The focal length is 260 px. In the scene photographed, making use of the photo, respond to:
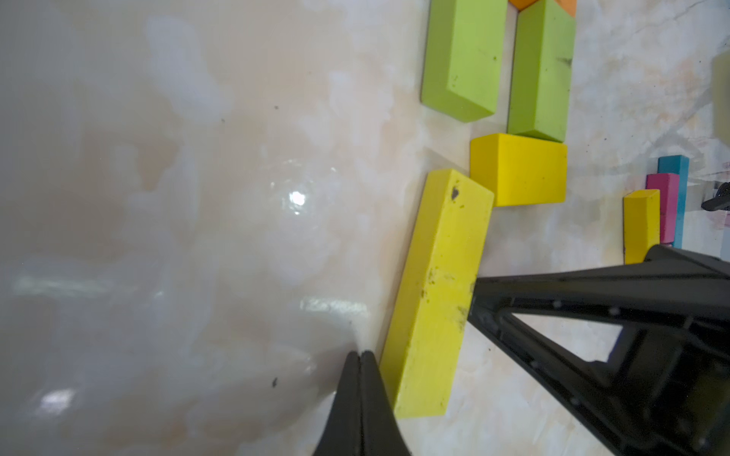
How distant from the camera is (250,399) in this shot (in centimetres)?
8.1

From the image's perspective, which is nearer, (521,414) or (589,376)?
(589,376)

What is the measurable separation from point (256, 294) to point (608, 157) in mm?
264

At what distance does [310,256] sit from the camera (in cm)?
8.7

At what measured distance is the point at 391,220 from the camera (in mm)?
103

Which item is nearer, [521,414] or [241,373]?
[241,373]

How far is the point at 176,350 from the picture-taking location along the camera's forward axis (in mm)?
70

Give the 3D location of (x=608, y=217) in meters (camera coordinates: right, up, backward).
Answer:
(0.198, 0.004, -0.205)

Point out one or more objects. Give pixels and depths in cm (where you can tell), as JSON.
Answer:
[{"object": "pink block", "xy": [663, 205], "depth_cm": 23.3}, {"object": "long yellow block", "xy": [435, 292], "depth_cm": 9.4}, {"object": "teal block", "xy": [673, 166]}, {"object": "shorter yellow block", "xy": [517, 170], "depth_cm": 11.8}]

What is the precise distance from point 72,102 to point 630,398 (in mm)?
176

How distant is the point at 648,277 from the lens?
8.9cm

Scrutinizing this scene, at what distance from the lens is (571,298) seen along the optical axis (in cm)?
8.9

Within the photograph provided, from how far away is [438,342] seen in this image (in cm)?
9.6

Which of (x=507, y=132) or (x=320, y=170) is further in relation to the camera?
(x=507, y=132)

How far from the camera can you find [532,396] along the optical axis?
0.17 metres

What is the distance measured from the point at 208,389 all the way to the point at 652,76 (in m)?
0.39

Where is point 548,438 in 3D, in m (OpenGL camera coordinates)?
(0.130, -0.141, -0.178)

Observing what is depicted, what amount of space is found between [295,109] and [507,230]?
0.404 ft
